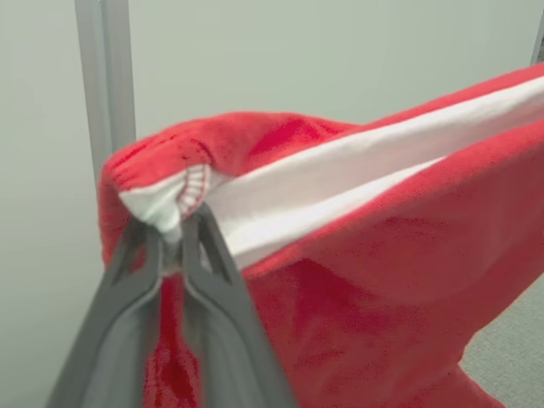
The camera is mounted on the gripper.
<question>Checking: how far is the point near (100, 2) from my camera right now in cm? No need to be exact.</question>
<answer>It's 45 cm away.</answer>
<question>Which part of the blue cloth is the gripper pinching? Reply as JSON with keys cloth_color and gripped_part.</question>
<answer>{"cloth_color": "red with white, not blue", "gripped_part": "a white part at the edge"}</answer>
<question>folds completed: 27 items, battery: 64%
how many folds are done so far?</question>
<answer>27 items</answer>
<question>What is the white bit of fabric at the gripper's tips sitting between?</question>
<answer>It's between the two gripper fingers.</answer>
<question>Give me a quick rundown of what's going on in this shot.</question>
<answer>A dark gray two-fingered gripper is holding up a piece of red fabric with white along its edge or inside. The fabric stretches off to the right side of the view. Behind it is a pale, plain wall or partition with a vertical gray strip on the left.</answer>
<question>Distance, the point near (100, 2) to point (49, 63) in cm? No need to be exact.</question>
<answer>Looks like 8 cm.</answer>
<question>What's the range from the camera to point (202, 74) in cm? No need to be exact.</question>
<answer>About 55 cm.</answer>
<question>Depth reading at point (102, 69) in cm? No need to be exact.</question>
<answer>Somewhere near 47 cm.</answer>
